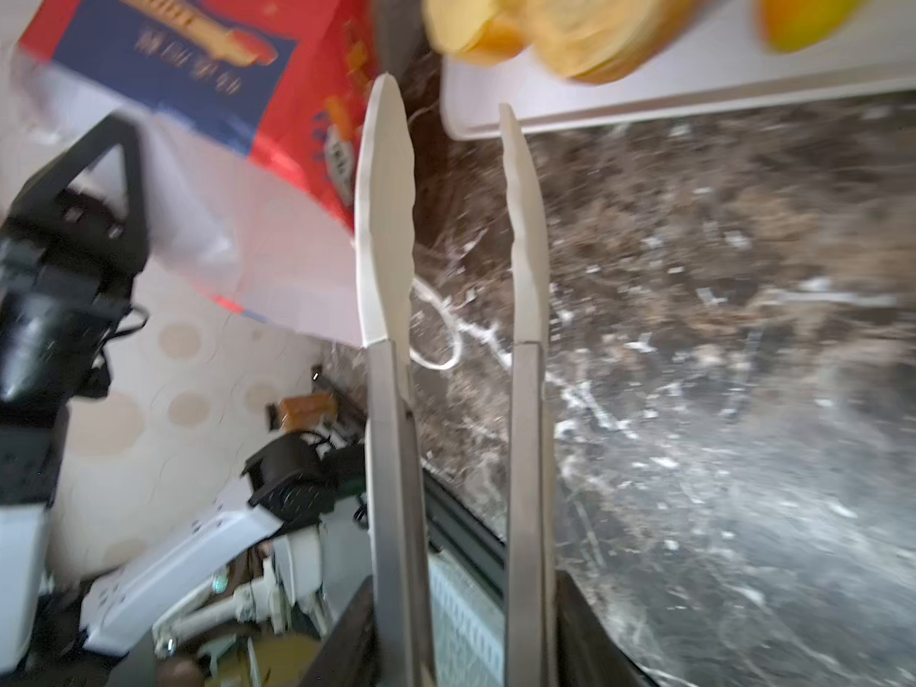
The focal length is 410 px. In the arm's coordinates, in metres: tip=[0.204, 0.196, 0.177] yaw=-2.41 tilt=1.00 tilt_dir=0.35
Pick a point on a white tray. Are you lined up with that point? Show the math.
White tray: at (908, 44)
Spot straight below the gripper: (758, 443)
Gap right in the picture ≈ 0.033 m
Gap up in the picture ≈ 0.143 m
Picture right, in the arm's axes = (cos(yaw), sin(yaw)) = (cos(-2.41), sin(-2.41)) = (-0.744, -0.668)
Picture up, in the arm's axes = (-sin(yaw), cos(yaw)) = (0.668, -0.744)
Move = gap right × picture right + gap up × picture up = 0.033 × (-0.744, -0.668) + 0.143 × (0.668, -0.744) = (0.071, -0.128) m
Target = tip + move = (0.204, 0.196) + (0.071, -0.128) = (0.275, 0.068) m
Length of the move = √(0.071² + (-0.128)²) = 0.146 m
Lined up (within 0.02 m)? 0.146 ≥ 0.02, so no
